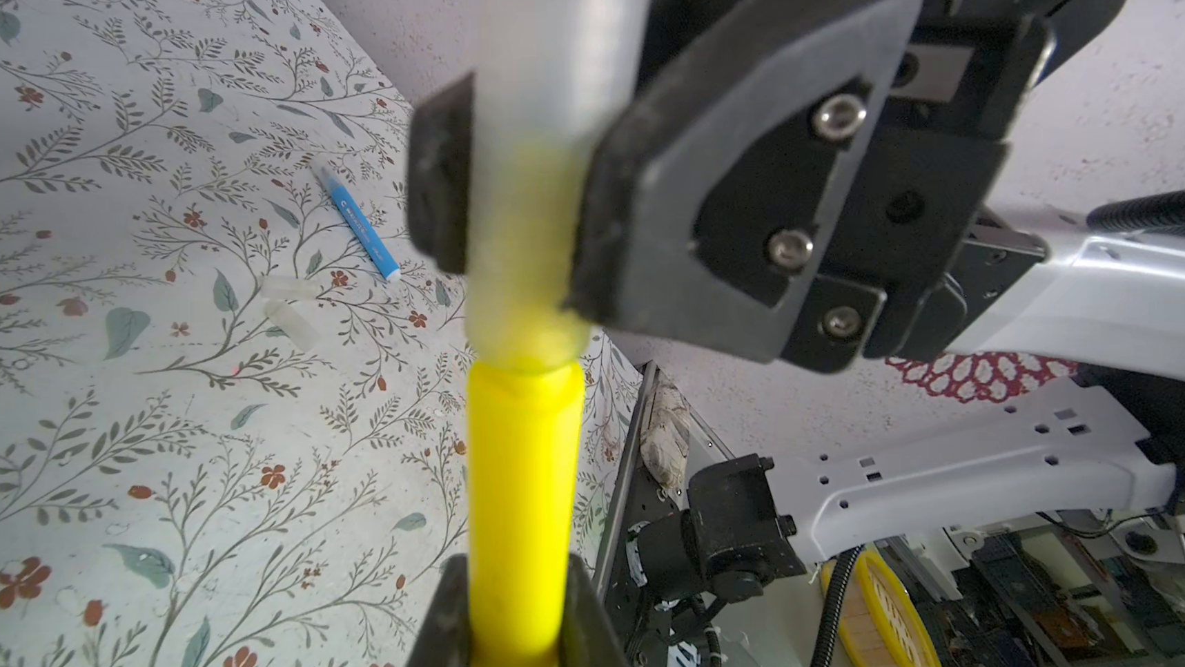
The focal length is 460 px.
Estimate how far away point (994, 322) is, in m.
0.178
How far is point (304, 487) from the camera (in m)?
0.277
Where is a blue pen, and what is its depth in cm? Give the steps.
Position in the image: (356, 221)
Edge pixels: (316, 160), (394, 276)
Size in the image = √((394 - 316)² + (276 - 160)²) = 140 px
Real size ≈ 12.9 cm
Distance from the camera = focal length × real size / size in the image = 460 × 12.9 / 140 = 42.4 cm
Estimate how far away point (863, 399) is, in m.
0.618
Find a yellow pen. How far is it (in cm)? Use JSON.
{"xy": [521, 516], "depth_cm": 6.1}
